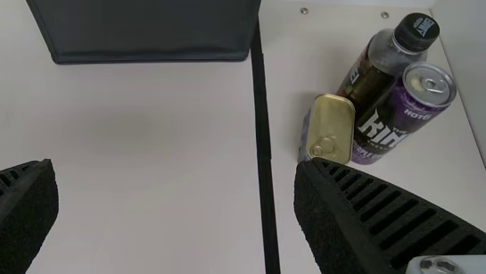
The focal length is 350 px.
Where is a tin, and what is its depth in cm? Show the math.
Location: (329, 130)
Opposite edges: (303, 127), (353, 131)
Size in the image = √((353 − 303)² + (131 − 127)²) = 50 px
True size ≈ 6.3 cm
Depth = focal length × true size ÷ size in the image = 350 × 6.3 ÷ 50 = 44.1 cm
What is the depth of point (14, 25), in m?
0.550
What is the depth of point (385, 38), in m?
0.394
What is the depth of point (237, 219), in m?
0.437
